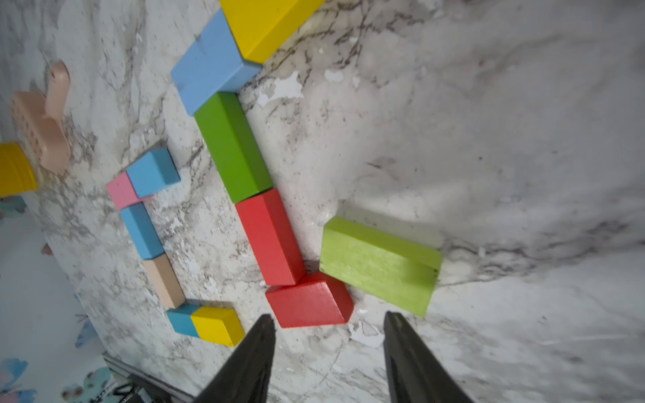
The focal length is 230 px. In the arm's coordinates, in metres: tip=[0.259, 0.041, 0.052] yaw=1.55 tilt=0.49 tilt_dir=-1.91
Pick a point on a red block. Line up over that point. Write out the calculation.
Red block: pixel (271, 237)
Going straight down, the gripper lands at: (353, 280)
Offset right in the image ~ -0.057 m
Offset up in the image ~ 0.011 m
Image right, in the arm's axes = (cos(yaw), sin(yaw)) = (cos(1.55), sin(1.55)) = (0.021, 1.000)
Image up, in the arm's axes = (-sin(yaw), cos(yaw)) = (-1.000, 0.021)
Move = offset right * image right + offset up * image up = -0.057 * (0.021, 1.000) + 0.011 * (-1.000, 0.021) = (-0.012, -0.057) m
Target = tip + move = (0.259, 0.041) + (-0.012, -0.057) = (0.247, -0.016) m
Length of the move = sqrt((-0.012)**2 + (-0.057)**2) = 0.058 m
Lined up before the move (within 0.02 m)? 0.058 >= 0.02, so no
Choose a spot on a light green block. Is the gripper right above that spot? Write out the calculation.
Light green block: pixel (378, 265)
Going straight down, the gripper lands at: (353, 280)
Offset right in the image ~ 0.013 m
Offset up in the image ~ 0.013 m
Image right, in the arm's axes = (cos(yaw), sin(yaw)) = (cos(1.55), sin(1.55)) = (0.021, 1.000)
Image up, in the arm's axes = (-sin(yaw), cos(yaw)) = (-1.000, 0.021)
Move = offset right * image right + offset up * image up = 0.013 * (0.021, 1.000) + 0.013 * (-1.000, 0.021) = (-0.013, 0.013) m
Target = tip + move = (0.259, 0.041) + (-0.013, 0.013) = (0.246, 0.054) m
Length of the move = sqrt((-0.013)**2 + 0.013**2) = 0.018 m
Lined up (within 0.02 m)? 0.018 < 0.02, so yes
